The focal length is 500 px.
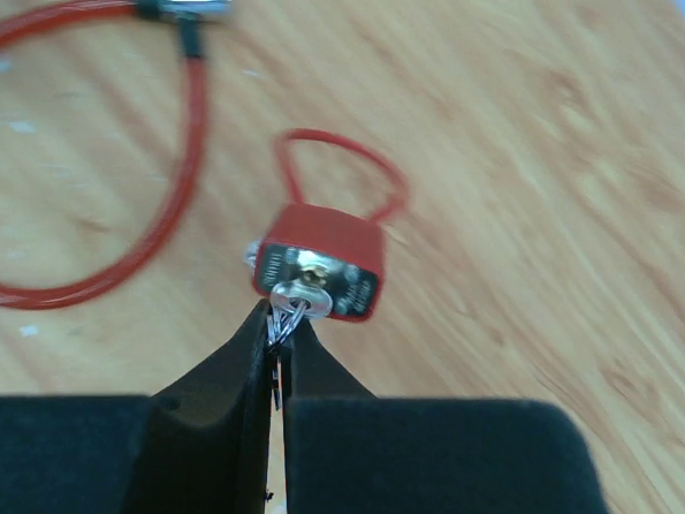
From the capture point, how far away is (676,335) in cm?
42.4

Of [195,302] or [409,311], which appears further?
[409,311]

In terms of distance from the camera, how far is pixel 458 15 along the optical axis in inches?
15.48

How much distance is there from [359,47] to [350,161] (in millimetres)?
88

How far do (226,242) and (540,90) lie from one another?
280mm

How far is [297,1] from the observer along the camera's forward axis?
13.93 inches

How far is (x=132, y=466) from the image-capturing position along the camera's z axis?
3.4 centimetres

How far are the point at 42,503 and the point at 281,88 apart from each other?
1.125 feet

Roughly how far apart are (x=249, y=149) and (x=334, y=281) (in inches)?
9.05

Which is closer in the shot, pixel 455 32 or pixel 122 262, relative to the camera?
pixel 122 262

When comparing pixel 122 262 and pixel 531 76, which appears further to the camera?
pixel 531 76

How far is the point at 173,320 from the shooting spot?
1.008 ft

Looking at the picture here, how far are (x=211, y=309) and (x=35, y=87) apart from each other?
18.0 cm

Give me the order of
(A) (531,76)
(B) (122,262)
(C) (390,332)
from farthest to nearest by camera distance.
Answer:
(A) (531,76), (C) (390,332), (B) (122,262)

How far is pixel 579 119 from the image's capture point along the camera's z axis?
0.42 metres

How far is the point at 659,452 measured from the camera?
40.7cm

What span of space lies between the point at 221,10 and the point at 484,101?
0.21 m

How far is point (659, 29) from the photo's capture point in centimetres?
45.1

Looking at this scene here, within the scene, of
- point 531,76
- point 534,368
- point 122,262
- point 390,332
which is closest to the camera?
point 122,262

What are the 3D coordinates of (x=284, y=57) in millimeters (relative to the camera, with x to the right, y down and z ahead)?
(-41, -142, 347)

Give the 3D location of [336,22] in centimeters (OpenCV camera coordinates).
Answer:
(-0.5, -17.3, 36.1)

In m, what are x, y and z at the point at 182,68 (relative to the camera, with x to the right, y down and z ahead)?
(-0.108, -0.127, 0.324)

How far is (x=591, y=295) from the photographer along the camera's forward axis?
403 millimetres
